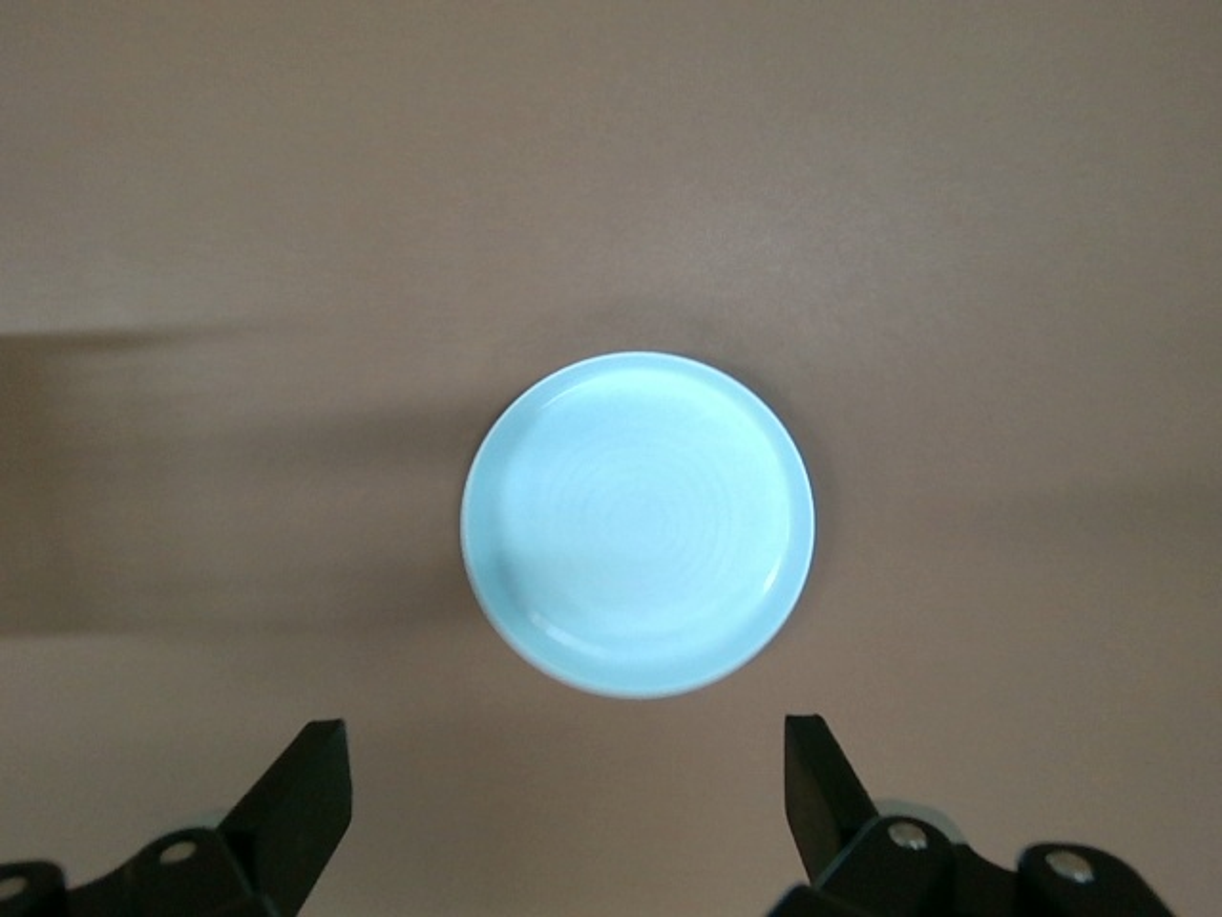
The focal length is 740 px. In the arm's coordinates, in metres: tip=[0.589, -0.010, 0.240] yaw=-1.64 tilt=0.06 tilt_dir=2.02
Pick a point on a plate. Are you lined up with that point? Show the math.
Plate: pixel (638, 505)
Spot straight below the gripper: (613, 508)
Offset right in the picture ≈ 0.013 m
Offset up in the picture ≈ 0.002 m
Picture right, in the arm's axes = (cos(yaw), sin(yaw)) = (cos(-1.64), sin(-1.64)) = (-0.069, -0.998)
Picture up, in the arm's axes = (-sin(yaw), cos(yaw)) = (0.998, -0.069)
Move = offset right × picture right + offset up × picture up = 0.013 × (-0.069, -0.998) + 0.002 × (0.998, -0.069) = (0.001, -0.013) m
Goal = tip + move = (0.589, -0.010) + (0.001, -0.013) = (0.590, -0.023) m
Distance to move = √(0.001² + (-0.013)²) = 0.013 m
Lined up (within 0.02 m)? 0.013 < 0.02, so yes
